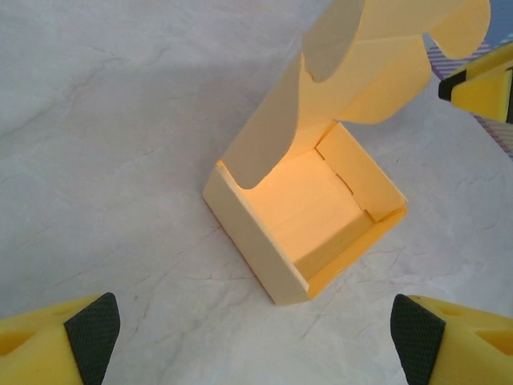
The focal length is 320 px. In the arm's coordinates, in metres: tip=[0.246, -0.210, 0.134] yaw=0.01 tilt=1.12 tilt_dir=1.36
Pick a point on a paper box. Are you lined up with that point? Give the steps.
Paper box: at (296, 192)
Spot straight below the gripper: (170, 364)
Offset right in the picture ~ 0.094 m
Offset up in the picture ~ 0.144 m
Picture right, in the arm's axes = (cos(yaw), sin(yaw)) = (cos(0.01), sin(0.01)) = (1.000, 0.010)
Picture up, in the arm's axes = (-sin(yaw), cos(yaw)) = (-0.010, 1.000)
Move = offset right * picture right + offset up * picture up = 0.094 * (1.000, 0.010) + 0.144 * (-0.010, 1.000) = (0.093, 0.145) m
Goal = tip + move = (0.246, -0.210) + (0.093, 0.145) = (0.339, -0.065) m
Distance to move = sqrt(0.093**2 + 0.145**2) = 0.172 m
Lined up (within 0.02 m)? 0.172 >= 0.02, so no
